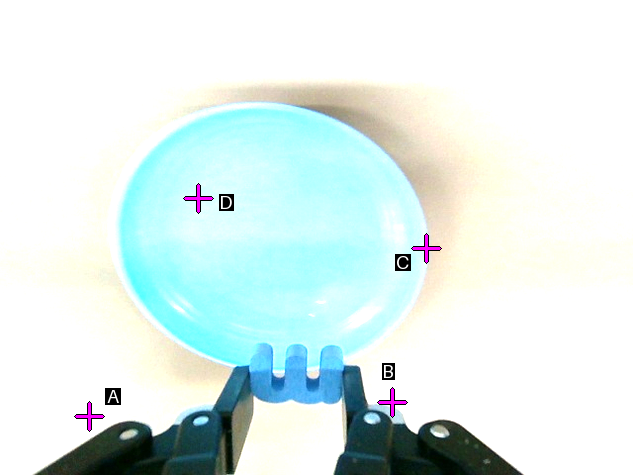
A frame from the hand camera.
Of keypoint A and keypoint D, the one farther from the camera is keypoint A.
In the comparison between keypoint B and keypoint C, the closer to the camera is keypoint C.
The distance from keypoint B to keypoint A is 28.1 centimetres.
